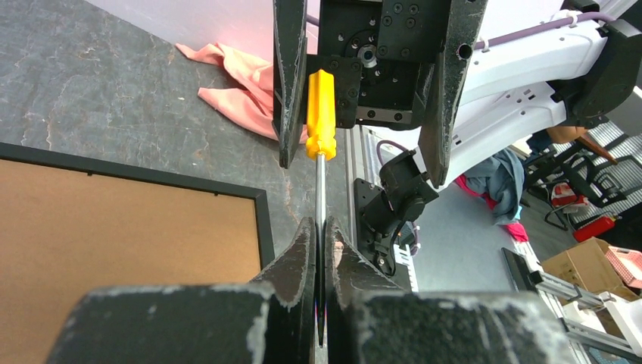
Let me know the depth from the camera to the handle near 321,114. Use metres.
0.180 metres

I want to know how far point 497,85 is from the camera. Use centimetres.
35.9 centimetres

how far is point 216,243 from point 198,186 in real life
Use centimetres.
8.1 centimetres

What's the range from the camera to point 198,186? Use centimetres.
42.4 centimetres

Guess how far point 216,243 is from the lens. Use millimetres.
392 millimetres

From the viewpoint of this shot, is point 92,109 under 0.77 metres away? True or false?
true

